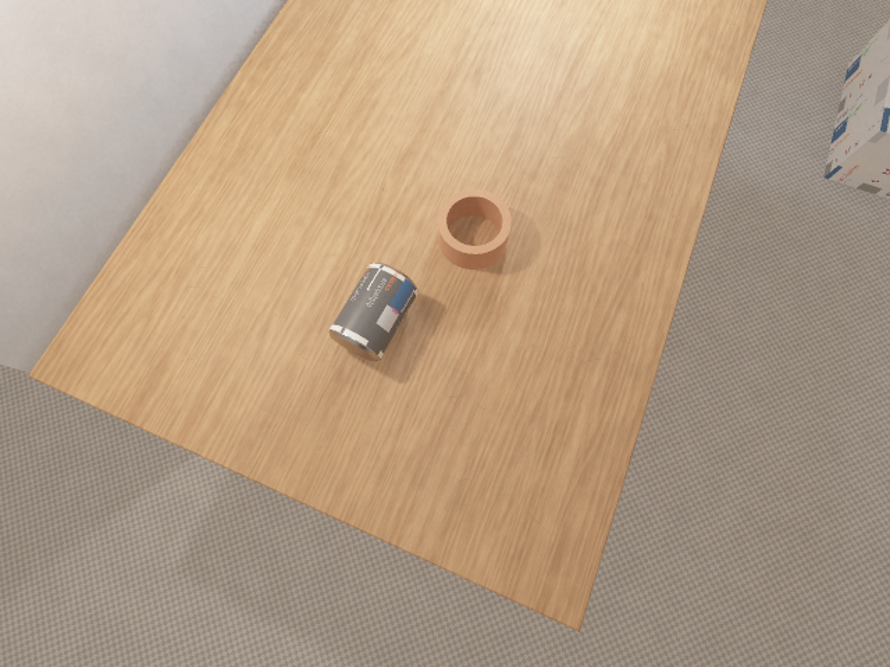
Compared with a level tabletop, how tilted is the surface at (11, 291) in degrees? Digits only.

90

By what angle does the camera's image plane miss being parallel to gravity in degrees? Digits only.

72

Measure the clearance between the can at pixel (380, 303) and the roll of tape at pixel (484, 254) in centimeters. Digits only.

7.1

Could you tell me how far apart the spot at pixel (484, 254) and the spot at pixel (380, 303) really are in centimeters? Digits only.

15.8

